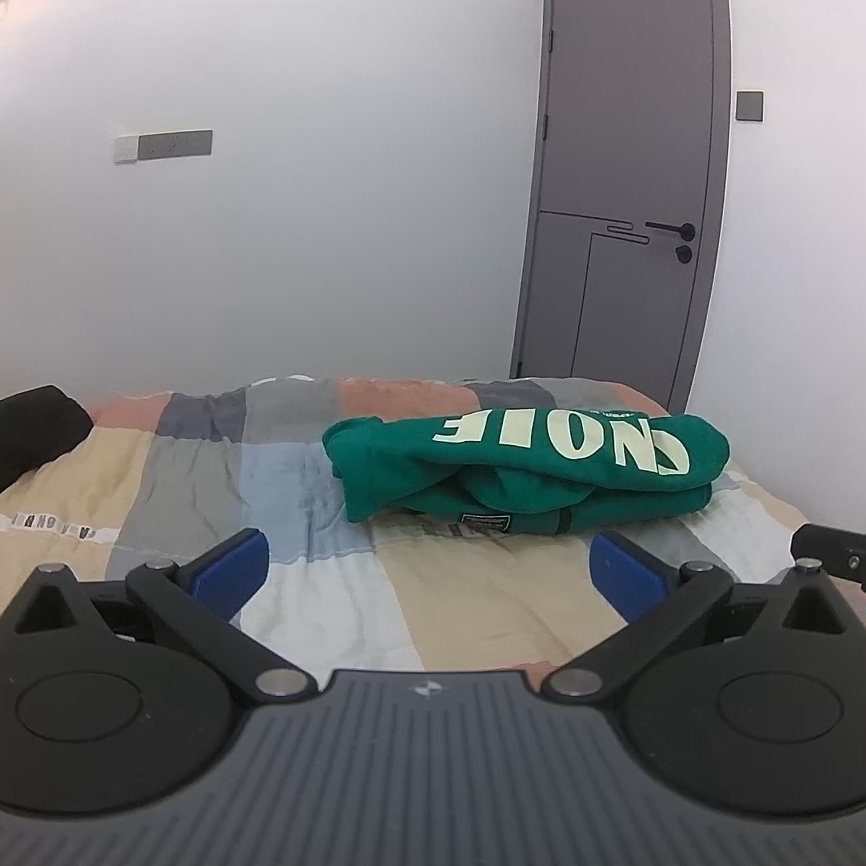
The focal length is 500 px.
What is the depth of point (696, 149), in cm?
107.9
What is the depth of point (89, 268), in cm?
136.2
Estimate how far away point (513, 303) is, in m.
2.08
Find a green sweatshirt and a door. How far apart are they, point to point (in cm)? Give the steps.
Green sweatshirt: at (525, 467), depth ≈ 52.6 cm
Door: at (625, 200), depth ≈ 138.9 cm
Difference across the image ≈ 91.9 cm
Depth difference = 138.9 − 52.6 = 86.3 cm
Total distance = √(difference across the image² + depth difference²) = √(91.9² + 86.3²) = 126.1 cm
